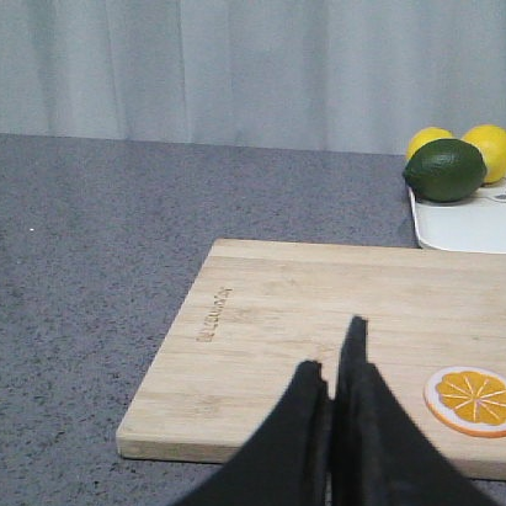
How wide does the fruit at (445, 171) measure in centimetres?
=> approx. 7.7 centimeters
